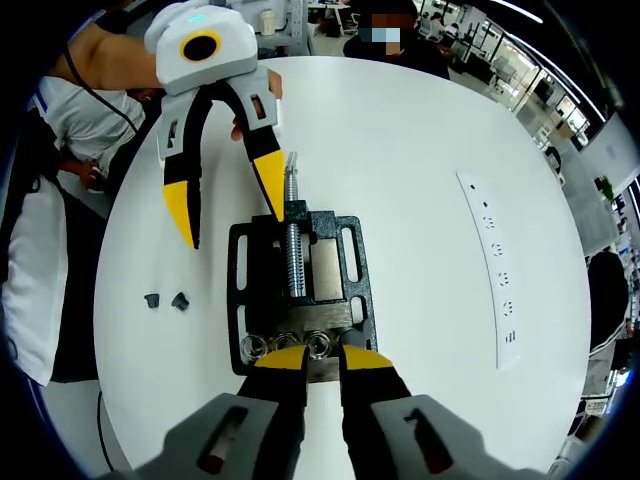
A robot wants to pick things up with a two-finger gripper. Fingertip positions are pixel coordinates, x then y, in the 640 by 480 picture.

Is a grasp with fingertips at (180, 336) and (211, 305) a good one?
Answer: No

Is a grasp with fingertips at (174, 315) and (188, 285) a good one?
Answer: Yes

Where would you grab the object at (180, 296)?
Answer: [[173, 294], [195, 312]]

